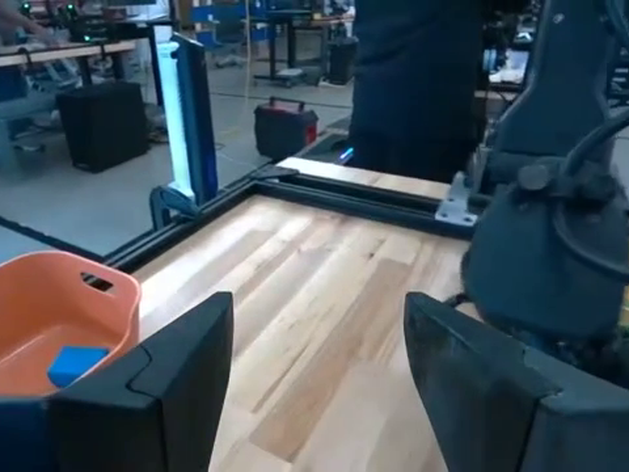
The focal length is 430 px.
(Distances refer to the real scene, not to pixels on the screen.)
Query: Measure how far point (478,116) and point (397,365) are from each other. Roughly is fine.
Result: 772 mm
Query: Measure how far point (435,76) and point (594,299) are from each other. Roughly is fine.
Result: 819 mm
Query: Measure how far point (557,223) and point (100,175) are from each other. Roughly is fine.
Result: 3471 mm
